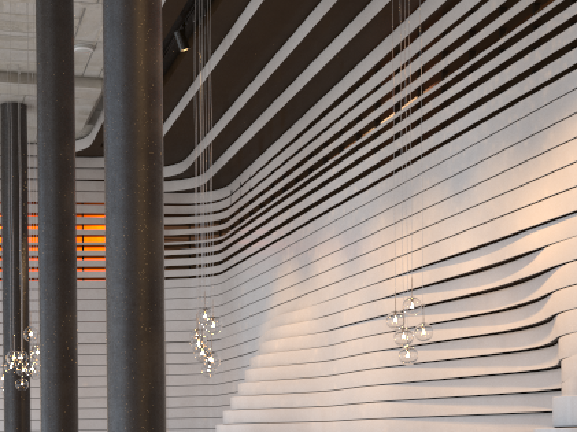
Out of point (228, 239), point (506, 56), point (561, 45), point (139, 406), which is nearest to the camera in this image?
point (139, 406)

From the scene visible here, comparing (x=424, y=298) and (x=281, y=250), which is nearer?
(x=424, y=298)

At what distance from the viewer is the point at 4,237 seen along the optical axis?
17.1m

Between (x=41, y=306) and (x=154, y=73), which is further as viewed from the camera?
(x=41, y=306)

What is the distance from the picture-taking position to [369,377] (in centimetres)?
1310

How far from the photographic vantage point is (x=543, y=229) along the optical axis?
971cm

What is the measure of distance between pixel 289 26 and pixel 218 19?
0.85 m

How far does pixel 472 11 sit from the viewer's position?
11.5 metres

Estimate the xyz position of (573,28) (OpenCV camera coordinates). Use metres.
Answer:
(2.10, -1.35, 9.47)

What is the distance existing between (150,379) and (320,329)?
7305 mm

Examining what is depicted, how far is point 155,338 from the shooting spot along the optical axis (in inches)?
297

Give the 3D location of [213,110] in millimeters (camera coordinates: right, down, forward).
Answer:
(-1044, -1415, 17176)

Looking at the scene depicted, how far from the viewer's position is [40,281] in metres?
11.9

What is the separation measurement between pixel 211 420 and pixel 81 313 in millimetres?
2817

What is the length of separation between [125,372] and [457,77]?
209 inches

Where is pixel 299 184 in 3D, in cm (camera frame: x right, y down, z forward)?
(14, -38, 1595)

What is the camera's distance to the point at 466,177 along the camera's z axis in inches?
435

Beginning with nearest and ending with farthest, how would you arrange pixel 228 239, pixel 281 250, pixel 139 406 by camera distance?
1. pixel 139 406
2. pixel 281 250
3. pixel 228 239

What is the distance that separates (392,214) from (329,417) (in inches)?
112

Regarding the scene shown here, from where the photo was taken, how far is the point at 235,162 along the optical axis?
18638 millimetres

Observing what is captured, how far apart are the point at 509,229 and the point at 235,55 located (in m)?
5.64

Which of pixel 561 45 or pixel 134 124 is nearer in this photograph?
pixel 134 124

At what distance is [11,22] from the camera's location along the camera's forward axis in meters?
14.7
